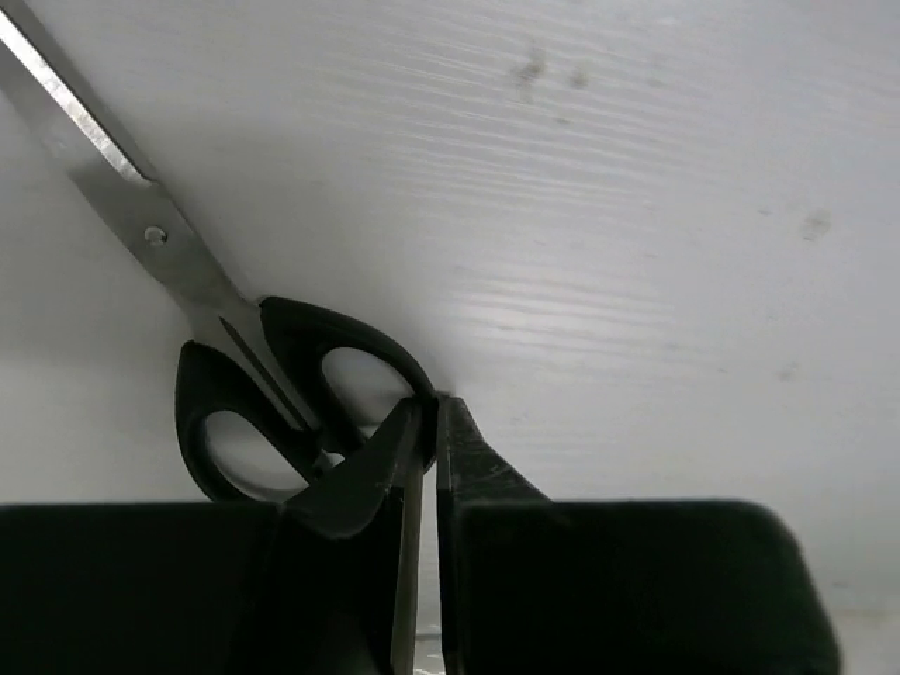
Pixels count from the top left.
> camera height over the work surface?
11.8 centimetres.
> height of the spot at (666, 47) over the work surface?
0.0 centimetres.
